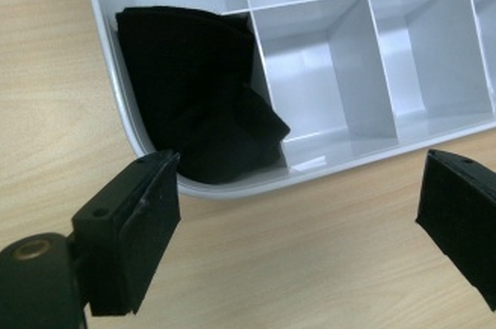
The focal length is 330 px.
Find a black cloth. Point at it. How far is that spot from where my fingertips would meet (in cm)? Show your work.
Where the fingertips would meet: at (294, 169), depth ~ 11.4 cm
Black cloth: at (209, 119), depth ~ 14.8 cm
Forward = object depth - fingertip depth = 14.8 - 11.4 = 3.4 cm
Right of the fingertips ~ -3.5 cm
Down from the fingertips ~ -2.0 cm
Straight-line distance = sqrt(forward**2 + right**2 + down**2) = sqrt(3.4**2 + (-3.5)**2 + (-2.0)**2) = 5.3 cm
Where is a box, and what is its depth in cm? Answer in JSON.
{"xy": [412, 55], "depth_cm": 23.0}
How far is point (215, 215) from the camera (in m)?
0.20
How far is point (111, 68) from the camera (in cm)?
11.5
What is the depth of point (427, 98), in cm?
22.7
